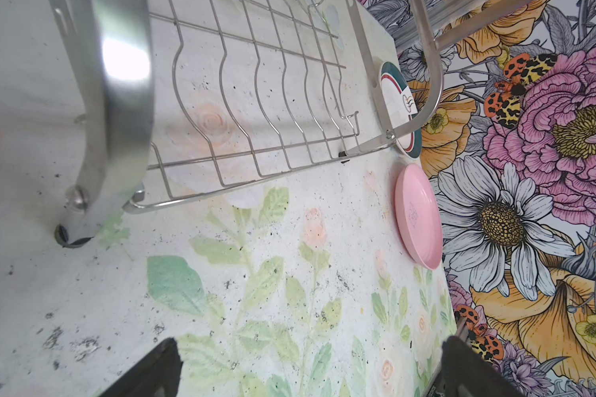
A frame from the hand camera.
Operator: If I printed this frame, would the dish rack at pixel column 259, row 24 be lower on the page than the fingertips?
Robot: no
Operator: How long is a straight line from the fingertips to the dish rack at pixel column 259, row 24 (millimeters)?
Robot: ~327 millimeters
